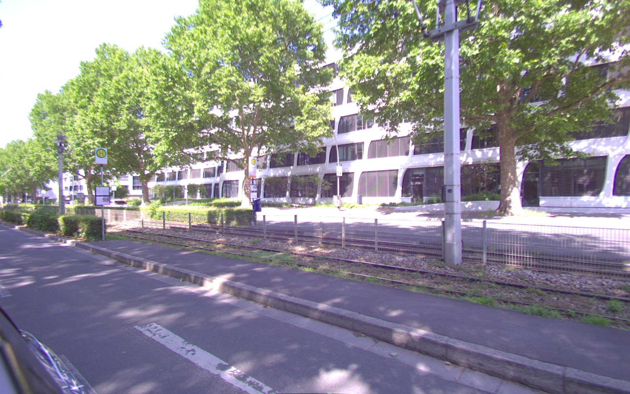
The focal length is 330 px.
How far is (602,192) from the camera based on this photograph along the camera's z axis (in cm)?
2542

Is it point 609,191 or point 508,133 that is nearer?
point 508,133

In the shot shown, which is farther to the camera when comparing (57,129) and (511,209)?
(57,129)

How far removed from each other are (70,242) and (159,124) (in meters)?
23.8

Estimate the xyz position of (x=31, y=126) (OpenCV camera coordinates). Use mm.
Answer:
(-54687, -13203, 64153)

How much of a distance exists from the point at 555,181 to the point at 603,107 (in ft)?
38.7

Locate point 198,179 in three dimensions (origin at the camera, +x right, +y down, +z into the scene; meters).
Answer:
(-25.63, -3.70, 75.13)

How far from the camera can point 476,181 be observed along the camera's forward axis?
2649 cm

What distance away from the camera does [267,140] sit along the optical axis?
124 feet

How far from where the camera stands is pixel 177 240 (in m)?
12.4

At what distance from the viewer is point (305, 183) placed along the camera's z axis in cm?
4137

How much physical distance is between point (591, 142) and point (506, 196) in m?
12.7

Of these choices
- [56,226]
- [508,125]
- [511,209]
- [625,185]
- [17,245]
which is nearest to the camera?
[17,245]

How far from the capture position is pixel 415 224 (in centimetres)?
1587

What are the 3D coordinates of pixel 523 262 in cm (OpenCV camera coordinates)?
(455, 139, 700)

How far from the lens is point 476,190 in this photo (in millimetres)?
26435

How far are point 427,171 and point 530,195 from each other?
9.50 metres

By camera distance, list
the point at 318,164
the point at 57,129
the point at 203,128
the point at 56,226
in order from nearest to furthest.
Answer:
the point at 56,226 < the point at 203,128 < the point at 318,164 < the point at 57,129

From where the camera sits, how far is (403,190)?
36651mm

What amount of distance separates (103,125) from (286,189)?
26.8m

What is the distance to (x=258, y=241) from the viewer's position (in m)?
10.8

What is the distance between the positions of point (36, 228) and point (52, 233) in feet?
8.43

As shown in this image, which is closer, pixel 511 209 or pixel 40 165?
pixel 511 209
